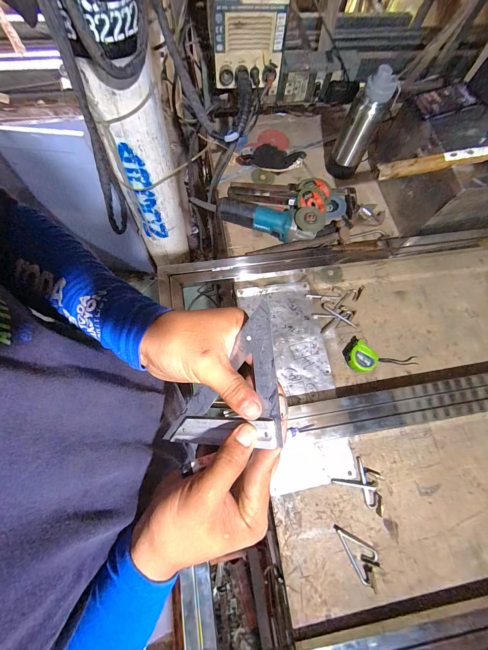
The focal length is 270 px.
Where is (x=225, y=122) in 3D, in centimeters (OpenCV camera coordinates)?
(-5.9, -66.5, 87.8)

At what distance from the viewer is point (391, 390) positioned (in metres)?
0.575

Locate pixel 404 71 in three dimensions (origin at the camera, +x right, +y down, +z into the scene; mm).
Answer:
(772, -1218, 1283)

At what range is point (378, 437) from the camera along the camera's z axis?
0.595 m

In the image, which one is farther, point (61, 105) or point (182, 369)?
point (61, 105)

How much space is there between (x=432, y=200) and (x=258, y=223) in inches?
17.24

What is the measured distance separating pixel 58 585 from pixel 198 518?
93 mm

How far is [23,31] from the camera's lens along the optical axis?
1018 mm

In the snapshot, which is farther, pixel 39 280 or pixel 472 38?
pixel 472 38

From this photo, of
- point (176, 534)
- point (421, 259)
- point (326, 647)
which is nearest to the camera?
point (176, 534)

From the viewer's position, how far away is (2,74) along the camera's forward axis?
102.0 centimetres

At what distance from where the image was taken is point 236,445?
21.6 cm

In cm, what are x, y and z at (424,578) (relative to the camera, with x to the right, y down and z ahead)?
(34.6, 48.4, 51.1)

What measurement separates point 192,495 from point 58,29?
0.924 metres

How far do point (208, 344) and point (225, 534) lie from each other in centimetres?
14.5

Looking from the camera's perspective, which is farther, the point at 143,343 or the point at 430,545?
the point at 430,545

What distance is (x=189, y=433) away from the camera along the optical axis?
0.256m

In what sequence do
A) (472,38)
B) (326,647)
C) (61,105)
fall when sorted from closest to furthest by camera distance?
(326,647), (61,105), (472,38)

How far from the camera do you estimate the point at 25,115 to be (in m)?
1.073

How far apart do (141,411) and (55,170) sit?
1.122 meters

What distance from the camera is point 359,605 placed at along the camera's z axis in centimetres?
49.7

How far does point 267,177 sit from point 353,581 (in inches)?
38.90

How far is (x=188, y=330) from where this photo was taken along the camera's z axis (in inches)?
8.81
